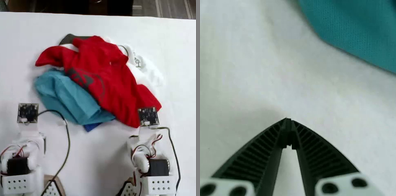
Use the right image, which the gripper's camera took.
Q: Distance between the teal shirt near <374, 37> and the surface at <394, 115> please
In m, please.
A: 0.064 m
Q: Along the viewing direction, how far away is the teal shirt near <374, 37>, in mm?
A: 147 mm
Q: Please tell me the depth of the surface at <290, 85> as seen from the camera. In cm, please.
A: 15.0 cm
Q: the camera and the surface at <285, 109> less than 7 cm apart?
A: No
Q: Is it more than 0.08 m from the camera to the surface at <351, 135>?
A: Yes
